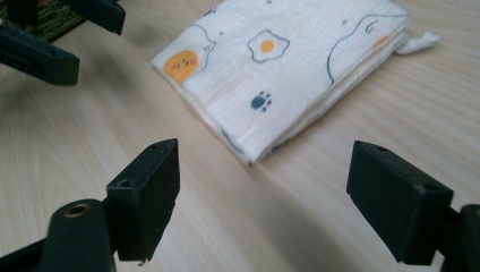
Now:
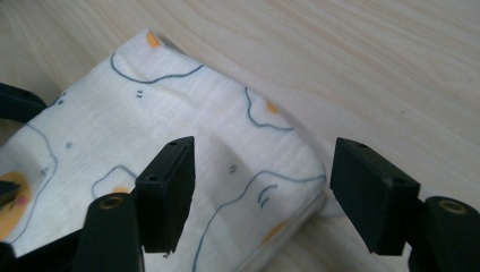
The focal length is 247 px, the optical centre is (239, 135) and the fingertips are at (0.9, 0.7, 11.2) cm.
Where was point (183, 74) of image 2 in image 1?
out of view
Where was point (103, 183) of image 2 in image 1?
[255, 39]
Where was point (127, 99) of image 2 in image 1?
[261, 4]
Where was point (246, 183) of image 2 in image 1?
[356, 25]
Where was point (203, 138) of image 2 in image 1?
[320, 13]
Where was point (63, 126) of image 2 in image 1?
[218, 23]
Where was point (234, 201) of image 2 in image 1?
[349, 35]
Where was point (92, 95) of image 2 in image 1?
[236, 6]
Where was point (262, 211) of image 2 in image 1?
[369, 34]
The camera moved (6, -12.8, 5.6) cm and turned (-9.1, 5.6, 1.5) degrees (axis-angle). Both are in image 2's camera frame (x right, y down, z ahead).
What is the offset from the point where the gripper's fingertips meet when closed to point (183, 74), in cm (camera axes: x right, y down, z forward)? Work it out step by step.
In image 1: out of view, so can't triangulate
Estimated depth ~ 14.4 cm
Right of the camera = (x - centre x) * depth / focal length = (183 - 239) * 14.4 / 247 = -3.3 cm
Down from the camera = (y - centre y) * depth / focal length = (74 - 135) * 14.4 / 247 = -3.6 cm
Offset = (right, down, depth) - fingertips = (-3.3, -3.6, 14.4) - (0.9, 0.7, 11.2) = (-4.2, -4.3, 3.2) cm
Between the fingers? no
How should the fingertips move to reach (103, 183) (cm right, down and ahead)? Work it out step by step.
In image 1: (255, 39)
Lens distortion: small
Without the rotation = (255, 39) rotated by (9.1, -5.6, -1.5) degrees = (228, -10)
Disparity in y = -10 - 183 = -193 px
Pixels from centre = -10 - 135 = -145 px
Depth = (focal length * move down - pixels from centre * move ahead) / disparity = (247 * (-12.8) - (-145) * 5.6) / (-193) = (-3161.6 - (-812)) / (-193) = -2349.6 / (-193) = 12.2 cm
Right of the camera = (x - centre x) * depth / focal length = (103 - 239) * 12.2 / 247 = -6.7 cm
Down from the camera = (y - centre y) * depth / focal length = (183 - 135) * 12.2 / 247 = 2.4 cm
Offset = (right, down, depth) - fingertips = (-6.7, 2.4, 12.2) - (0.9, 0.7, 11.2) = (-7.6, 1.7, 1.0) cm
Between the fingers? no
